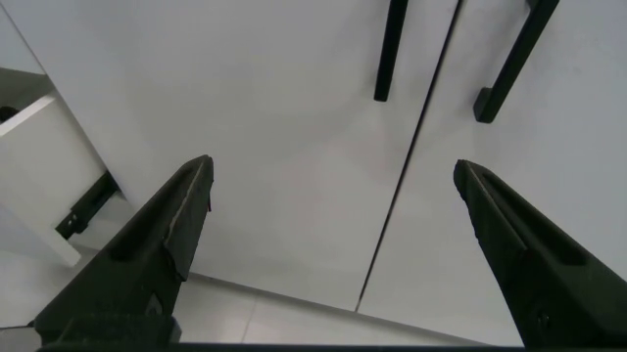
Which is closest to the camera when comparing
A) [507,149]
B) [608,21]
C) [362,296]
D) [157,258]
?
[157,258]

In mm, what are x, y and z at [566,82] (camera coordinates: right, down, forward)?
(193, -72, 241)

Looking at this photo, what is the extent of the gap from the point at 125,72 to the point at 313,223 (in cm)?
28.1

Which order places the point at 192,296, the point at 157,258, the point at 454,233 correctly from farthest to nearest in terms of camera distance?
1. the point at 192,296
2. the point at 454,233
3. the point at 157,258

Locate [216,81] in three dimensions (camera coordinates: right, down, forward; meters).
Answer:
(-0.095, -0.094, 0.315)

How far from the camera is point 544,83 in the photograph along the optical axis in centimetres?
24.5

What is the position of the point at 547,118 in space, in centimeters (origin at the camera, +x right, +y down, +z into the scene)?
(19.5, -4.8, 26.3)

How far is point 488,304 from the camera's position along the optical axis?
0.47m

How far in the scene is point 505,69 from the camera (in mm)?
219

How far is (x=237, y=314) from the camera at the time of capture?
26.95 inches

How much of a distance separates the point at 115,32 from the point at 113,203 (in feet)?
1.13

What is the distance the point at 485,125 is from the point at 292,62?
178 millimetres

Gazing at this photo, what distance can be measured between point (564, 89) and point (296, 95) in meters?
0.22

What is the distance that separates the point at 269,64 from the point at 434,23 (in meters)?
0.14

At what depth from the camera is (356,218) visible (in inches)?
16.04

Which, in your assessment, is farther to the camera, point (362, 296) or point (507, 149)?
point (362, 296)

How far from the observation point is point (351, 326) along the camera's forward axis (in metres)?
0.67

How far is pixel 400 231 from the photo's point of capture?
1.325ft

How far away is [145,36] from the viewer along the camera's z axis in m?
0.30

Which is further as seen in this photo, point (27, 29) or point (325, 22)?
point (27, 29)

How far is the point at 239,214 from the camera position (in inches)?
18.27

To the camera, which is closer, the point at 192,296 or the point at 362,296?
the point at 362,296

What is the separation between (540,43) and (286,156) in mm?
246
